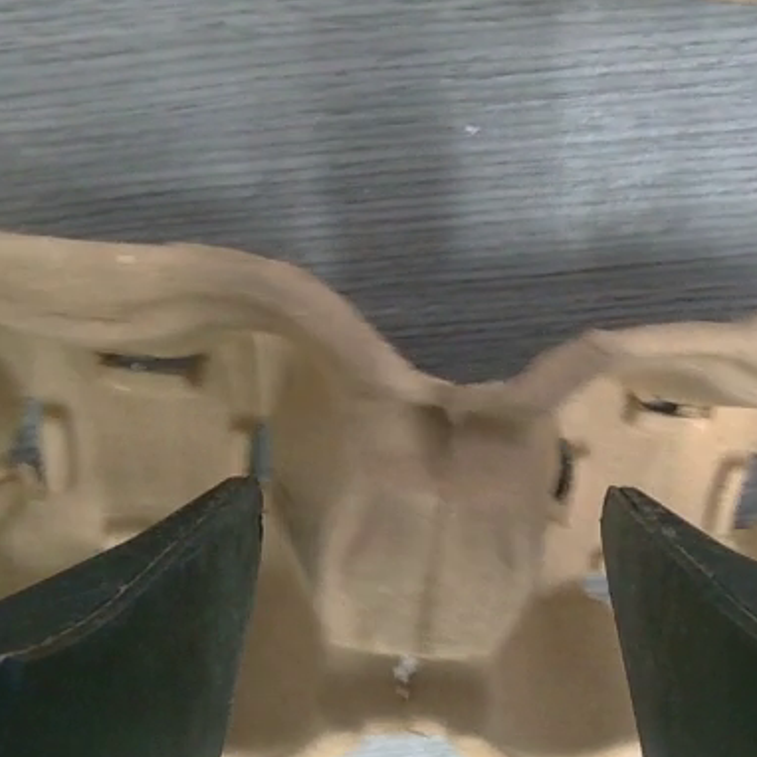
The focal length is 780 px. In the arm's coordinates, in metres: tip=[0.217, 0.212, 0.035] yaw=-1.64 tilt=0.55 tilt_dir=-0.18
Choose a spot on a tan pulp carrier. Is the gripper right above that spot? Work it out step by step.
Tan pulp carrier: at (440, 440)
Where the gripper would land: (428, 510)
Offset right in the picture ~ 0.002 m
Offset up in the picture ~ 0.021 m
Picture right, in the arm's axes = (cos(yaw), sin(yaw)) = (cos(-1.64), sin(-1.64)) = (-0.069, -0.998)
Picture up, in the arm's axes = (-sin(yaw), cos(yaw)) = (0.998, -0.069)
Move = offset right * picture right + offset up * picture up = 0.002 * (-0.069, -0.998) + 0.021 * (0.998, -0.069) = (0.021, -0.003) m
New position = tip + move = (0.217, 0.212) + (0.021, -0.003) = (0.238, 0.209) m
Distance to move = sqrt(0.021**2 + (-0.003)**2) = 0.021 m
Lined up (within 0.02 m)? 0.021 >= 0.02, so no
